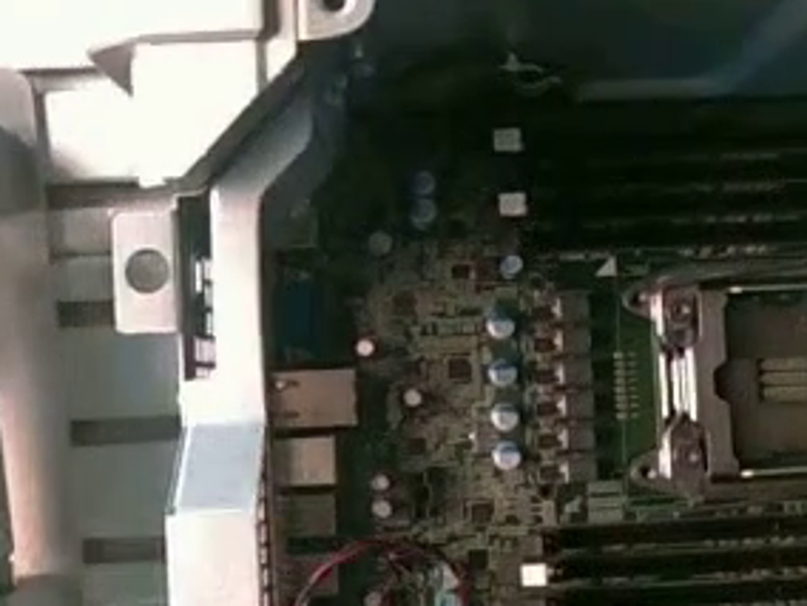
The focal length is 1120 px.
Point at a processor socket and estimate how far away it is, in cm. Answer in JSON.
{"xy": [788, 357], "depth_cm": 36.3}
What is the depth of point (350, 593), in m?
0.355
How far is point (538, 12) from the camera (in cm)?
27.7
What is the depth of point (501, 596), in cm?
36.0
